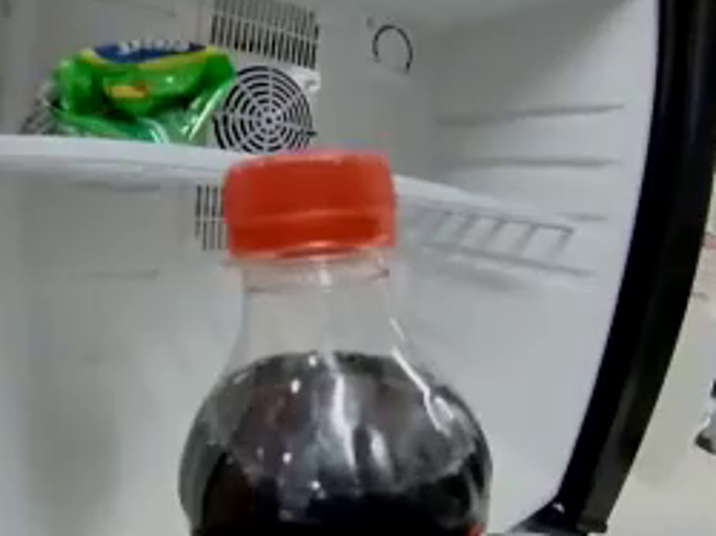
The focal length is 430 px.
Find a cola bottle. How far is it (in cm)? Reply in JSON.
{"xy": [333, 482], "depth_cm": 7.3}
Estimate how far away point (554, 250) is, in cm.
30.6
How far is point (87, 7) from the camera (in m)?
0.209
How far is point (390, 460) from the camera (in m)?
0.075
